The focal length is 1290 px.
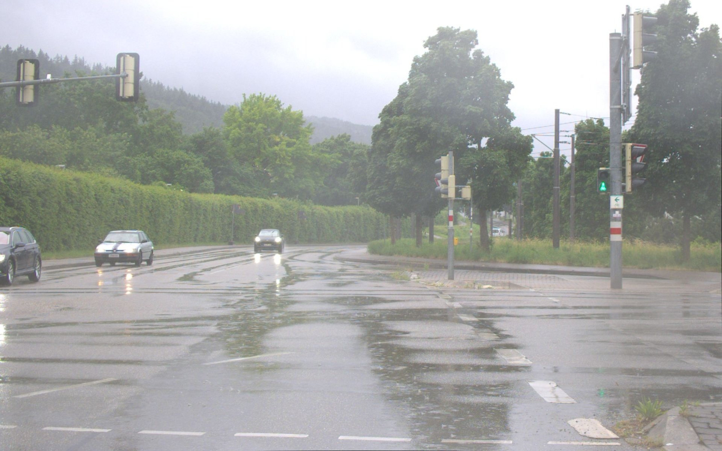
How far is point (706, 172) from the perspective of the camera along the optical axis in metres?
45.4

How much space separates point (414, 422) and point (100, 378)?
154 inches

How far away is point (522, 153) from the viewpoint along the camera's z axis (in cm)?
5202

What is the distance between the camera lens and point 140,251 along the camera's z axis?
158 ft

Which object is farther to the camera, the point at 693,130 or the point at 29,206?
the point at 29,206

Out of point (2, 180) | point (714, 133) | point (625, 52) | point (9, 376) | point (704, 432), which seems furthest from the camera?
point (2, 180)

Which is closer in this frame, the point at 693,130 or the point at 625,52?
the point at 625,52

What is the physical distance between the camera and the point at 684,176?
44.1 meters

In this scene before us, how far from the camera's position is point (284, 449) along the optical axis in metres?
8.51

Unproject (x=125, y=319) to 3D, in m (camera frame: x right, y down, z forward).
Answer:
(-3.55, 1.49, 19.62)

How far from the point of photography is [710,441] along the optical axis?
8.60m

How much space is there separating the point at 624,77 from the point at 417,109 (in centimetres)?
3277

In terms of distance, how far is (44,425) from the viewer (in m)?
9.12

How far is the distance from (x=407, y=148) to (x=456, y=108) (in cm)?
325

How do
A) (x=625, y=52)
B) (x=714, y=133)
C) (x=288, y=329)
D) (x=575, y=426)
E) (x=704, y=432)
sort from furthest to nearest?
(x=714, y=133) > (x=625, y=52) > (x=288, y=329) > (x=575, y=426) > (x=704, y=432)

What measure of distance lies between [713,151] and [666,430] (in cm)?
3638

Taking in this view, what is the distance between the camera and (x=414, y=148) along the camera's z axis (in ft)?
171

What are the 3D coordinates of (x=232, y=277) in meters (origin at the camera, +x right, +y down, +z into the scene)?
(-3.33, 1.51, 34.22)

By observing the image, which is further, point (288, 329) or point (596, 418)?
point (288, 329)

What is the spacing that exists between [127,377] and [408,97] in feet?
172

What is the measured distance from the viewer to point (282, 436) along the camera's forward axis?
363 inches

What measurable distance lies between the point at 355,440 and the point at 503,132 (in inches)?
1696

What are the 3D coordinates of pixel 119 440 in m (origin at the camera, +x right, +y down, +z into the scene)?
(-1.67, 1.53, 9.02)
